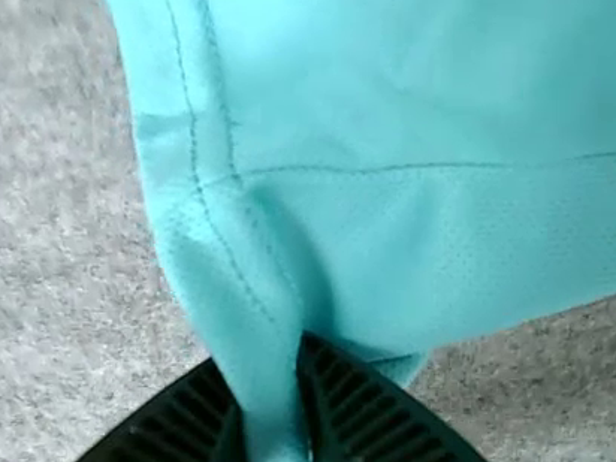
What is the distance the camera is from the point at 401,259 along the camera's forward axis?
15.2 centimetres

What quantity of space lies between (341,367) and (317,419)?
0.014 m

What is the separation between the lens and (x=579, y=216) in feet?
0.497

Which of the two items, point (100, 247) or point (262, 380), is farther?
point (100, 247)

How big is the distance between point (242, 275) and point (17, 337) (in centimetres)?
9.6

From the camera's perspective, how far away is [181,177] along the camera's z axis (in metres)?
0.140

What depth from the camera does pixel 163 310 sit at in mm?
191

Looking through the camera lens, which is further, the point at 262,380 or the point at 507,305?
the point at 507,305

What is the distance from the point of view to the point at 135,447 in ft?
0.318

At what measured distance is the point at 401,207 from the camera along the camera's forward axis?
0.149 meters

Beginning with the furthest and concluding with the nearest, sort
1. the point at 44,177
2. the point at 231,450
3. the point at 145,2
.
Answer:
the point at 44,177 > the point at 145,2 > the point at 231,450

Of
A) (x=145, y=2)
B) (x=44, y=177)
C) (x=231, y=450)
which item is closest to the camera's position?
(x=231, y=450)

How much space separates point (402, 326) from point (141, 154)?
69mm

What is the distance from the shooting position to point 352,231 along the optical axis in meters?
0.150

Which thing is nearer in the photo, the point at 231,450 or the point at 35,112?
the point at 231,450

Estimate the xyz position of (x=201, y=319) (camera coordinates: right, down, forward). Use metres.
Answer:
(-0.020, 0.017, 0.130)

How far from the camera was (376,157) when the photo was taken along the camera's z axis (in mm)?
147

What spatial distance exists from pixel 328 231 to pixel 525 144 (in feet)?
0.153

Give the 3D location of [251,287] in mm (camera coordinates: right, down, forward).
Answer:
(-11, 11, 137)

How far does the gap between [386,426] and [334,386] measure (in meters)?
0.016

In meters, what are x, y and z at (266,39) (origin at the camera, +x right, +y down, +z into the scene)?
(-0.008, -0.038, 0.137)

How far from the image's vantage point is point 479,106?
143mm

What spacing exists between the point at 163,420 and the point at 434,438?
0.040m
